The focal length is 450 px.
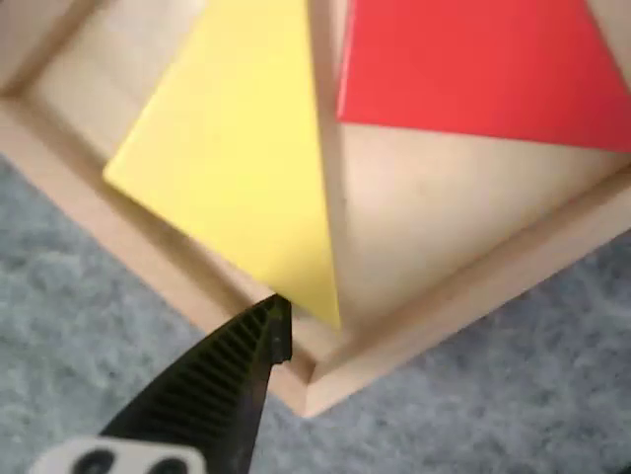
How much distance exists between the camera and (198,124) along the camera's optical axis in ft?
0.338

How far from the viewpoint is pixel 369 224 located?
0.387ft

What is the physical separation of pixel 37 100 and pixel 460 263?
0.114 metres

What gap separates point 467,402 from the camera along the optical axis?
14.6 cm

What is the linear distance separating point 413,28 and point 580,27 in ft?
0.114

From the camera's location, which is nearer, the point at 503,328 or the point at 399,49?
the point at 399,49

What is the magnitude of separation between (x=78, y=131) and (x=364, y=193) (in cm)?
7.2

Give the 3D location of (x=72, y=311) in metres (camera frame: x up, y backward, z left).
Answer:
(-0.024, -0.132, 0.070)

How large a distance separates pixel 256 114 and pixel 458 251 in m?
0.063

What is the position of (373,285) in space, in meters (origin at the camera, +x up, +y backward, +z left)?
(-0.015, -0.126, -0.018)

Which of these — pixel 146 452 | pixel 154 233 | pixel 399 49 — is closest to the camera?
pixel 146 452

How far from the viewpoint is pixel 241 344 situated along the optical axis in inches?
4.06

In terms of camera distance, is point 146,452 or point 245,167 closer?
point 146,452

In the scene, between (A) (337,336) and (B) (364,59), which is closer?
(B) (364,59)

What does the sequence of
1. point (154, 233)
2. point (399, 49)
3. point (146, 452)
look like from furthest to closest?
1. point (154, 233)
2. point (399, 49)
3. point (146, 452)

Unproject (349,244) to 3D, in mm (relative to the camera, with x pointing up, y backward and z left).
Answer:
(-4, -121, -11)

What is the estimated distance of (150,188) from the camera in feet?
0.358

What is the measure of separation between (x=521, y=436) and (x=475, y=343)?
0.045 metres

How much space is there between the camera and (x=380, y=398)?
0.146m

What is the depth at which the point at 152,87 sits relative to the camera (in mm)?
105

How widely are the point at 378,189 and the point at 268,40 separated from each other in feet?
0.142

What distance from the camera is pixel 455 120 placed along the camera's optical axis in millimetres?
103

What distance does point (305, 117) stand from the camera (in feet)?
0.337
